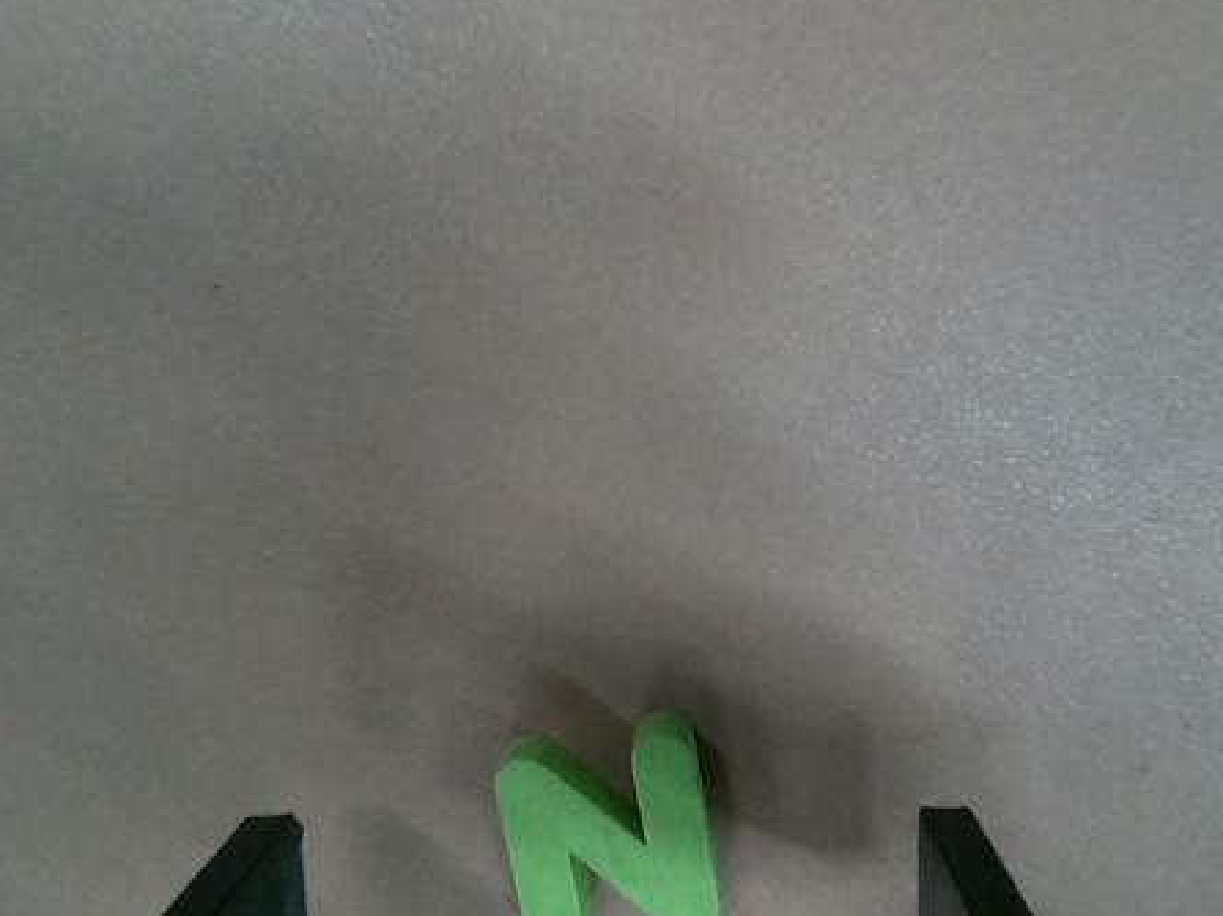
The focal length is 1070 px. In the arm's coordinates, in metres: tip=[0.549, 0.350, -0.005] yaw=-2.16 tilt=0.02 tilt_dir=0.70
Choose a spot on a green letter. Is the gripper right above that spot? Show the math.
Green letter: pixel (574, 826)
Where the gripper would land: (611, 832)
Gap right in the picture ~ -0.004 m
Gap up in the picture ~ 0.004 m
Picture right, in the arm's axes = (cos(yaw), sin(yaw)) = (cos(-2.16), sin(-2.16)) = (-0.556, -0.831)
Picture up, in the arm's axes = (-sin(yaw), cos(yaw)) = (0.831, -0.556)
Move = gap right * picture right + gap up * picture up = -0.004 * (-0.556, -0.831) + 0.004 * (0.831, -0.556) = (0.006, 0.001) m
Goal = tip + move = (0.549, 0.350) + (0.006, 0.001) = (0.555, 0.351) m
Distance to move = sqrt(0.006**2 + 0.001**2) = 0.006 m
Lined up (within 0.02 m)? 0.006 < 0.02, so yes
